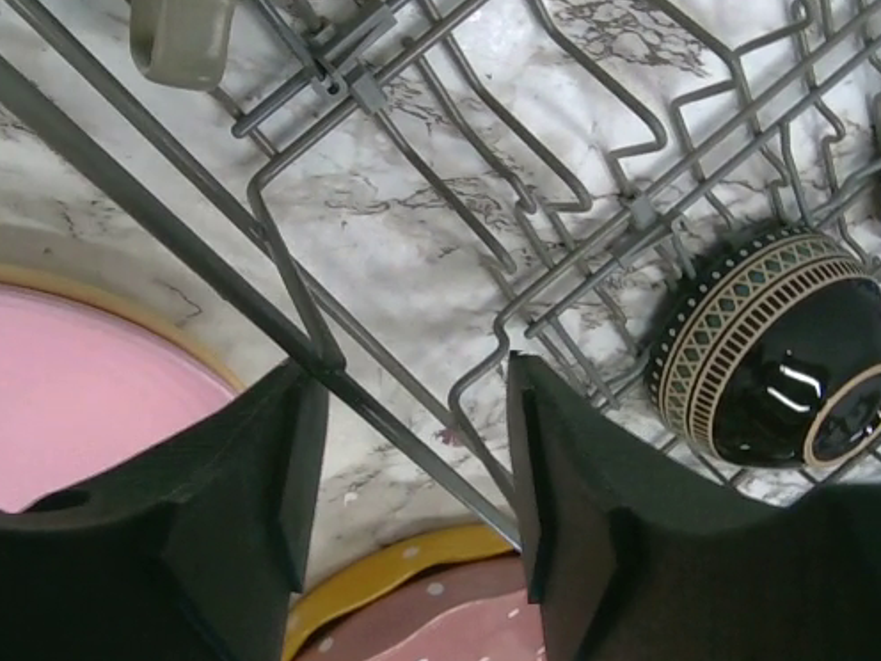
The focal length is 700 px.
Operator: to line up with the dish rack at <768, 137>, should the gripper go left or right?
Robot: Right
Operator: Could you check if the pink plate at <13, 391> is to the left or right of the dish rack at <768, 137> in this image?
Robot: Left
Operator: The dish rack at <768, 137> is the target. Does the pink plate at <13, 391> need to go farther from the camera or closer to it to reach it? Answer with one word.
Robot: Farther
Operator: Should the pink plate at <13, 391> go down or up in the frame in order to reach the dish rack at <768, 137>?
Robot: Up
